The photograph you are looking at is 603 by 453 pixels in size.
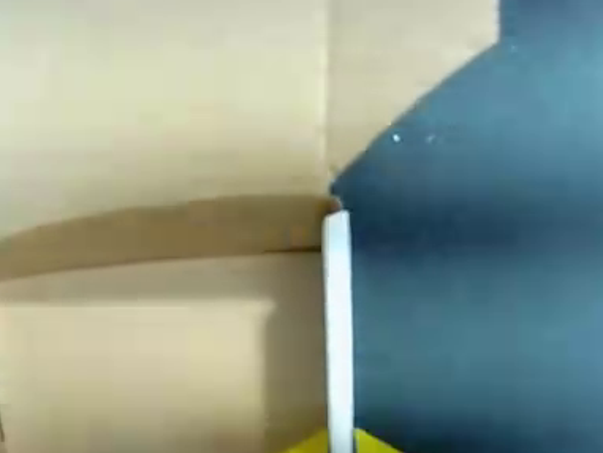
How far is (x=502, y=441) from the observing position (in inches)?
3.52

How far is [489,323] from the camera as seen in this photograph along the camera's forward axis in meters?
0.103

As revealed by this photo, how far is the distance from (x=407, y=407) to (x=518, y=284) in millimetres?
64

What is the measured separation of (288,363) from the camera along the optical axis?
0.104 metres

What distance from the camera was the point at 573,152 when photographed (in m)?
0.121

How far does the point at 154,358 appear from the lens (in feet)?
0.347

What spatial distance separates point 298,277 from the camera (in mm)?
113

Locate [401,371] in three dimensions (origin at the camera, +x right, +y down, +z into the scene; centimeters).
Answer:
(3.4, 4.9, 10.1)

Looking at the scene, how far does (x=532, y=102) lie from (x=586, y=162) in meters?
0.040

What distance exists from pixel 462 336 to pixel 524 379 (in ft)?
0.111

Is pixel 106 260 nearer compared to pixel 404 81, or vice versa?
pixel 106 260

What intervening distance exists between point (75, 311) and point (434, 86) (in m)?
0.183

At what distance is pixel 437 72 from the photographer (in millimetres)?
135

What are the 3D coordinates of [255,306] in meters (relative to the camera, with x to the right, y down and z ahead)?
(-0.016, 0.027, 0.110)

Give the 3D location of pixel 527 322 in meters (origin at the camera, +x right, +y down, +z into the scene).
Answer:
(0.087, 0.033, 0.102)

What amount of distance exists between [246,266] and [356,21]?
134mm

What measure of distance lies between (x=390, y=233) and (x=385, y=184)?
0.063ft

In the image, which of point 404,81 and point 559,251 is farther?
point 404,81

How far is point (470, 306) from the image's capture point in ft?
0.346

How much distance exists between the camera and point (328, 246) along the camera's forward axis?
3.09 inches

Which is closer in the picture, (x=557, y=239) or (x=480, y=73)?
(x=557, y=239)
